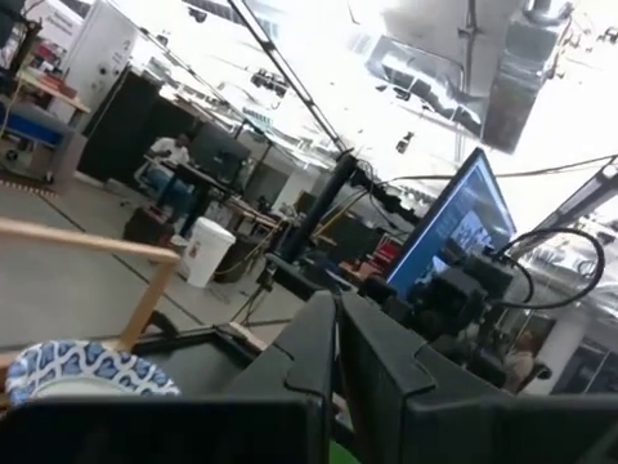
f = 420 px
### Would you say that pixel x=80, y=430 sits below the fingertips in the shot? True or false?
true

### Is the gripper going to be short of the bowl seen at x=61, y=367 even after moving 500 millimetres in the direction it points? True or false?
false

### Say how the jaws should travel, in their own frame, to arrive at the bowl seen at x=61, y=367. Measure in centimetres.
26.1 centimetres left, 22.3 centimetres down, 26.5 centimetres forward

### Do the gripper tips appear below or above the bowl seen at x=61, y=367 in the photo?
above

